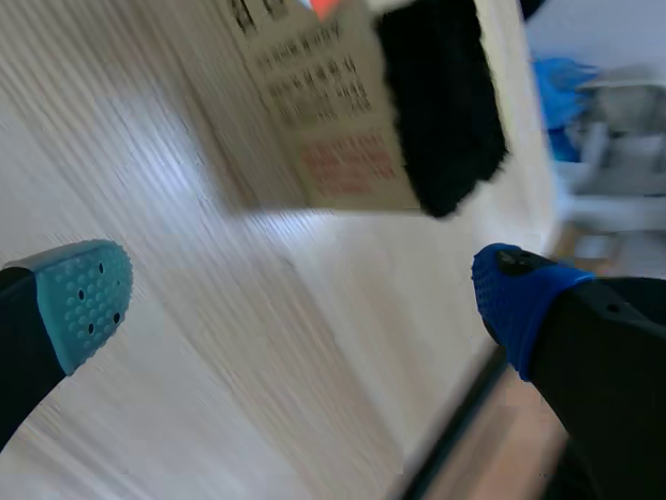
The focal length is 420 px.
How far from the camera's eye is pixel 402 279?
0.363m

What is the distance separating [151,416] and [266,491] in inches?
4.39

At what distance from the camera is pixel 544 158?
0.506 meters

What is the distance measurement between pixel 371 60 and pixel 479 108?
0.195ft

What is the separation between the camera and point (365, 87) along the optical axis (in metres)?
0.192

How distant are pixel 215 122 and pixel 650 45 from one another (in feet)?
6.214

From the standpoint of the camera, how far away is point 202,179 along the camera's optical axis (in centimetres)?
24.5

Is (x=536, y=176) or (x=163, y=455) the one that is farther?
(x=536, y=176)

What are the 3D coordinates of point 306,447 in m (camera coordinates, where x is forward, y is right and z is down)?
(0.317, -0.020, 0.150)

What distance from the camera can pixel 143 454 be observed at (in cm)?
24.1

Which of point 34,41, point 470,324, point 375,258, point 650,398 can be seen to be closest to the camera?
point 650,398

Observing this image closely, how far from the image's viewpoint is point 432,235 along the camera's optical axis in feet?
1.252

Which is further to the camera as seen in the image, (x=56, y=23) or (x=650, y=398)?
(x=56, y=23)

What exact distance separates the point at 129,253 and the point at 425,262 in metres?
0.246

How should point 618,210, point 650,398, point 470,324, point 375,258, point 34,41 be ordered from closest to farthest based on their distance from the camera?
point 650,398
point 34,41
point 375,258
point 470,324
point 618,210

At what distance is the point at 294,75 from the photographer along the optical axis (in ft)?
0.727

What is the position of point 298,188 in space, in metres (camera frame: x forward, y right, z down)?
(0.286, -0.023, -0.042)

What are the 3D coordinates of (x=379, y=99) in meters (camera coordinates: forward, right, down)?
(0.190, 0.021, -0.069)

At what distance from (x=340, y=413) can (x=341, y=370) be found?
1.42 inches

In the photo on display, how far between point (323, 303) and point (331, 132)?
133 millimetres

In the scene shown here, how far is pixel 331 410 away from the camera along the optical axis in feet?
1.079

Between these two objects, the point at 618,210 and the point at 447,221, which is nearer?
the point at 447,221

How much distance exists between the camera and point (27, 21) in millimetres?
187
